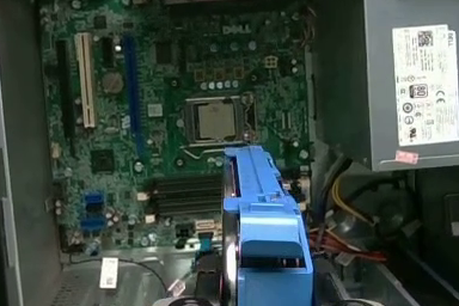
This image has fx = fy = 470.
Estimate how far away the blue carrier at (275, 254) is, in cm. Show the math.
True span ≈ 2.1 cm
Edges: (237, 258), (310, 252)
Span in the image = √((310 − 237)² + (258 − 252)²) = 73 px
Distance from the camera = focal length × true span / span in the image = 470 × 2.1 / 73 = 13.5 cm
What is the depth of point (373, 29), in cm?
30.7
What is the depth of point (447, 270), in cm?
39.7
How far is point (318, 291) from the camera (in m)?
0.129
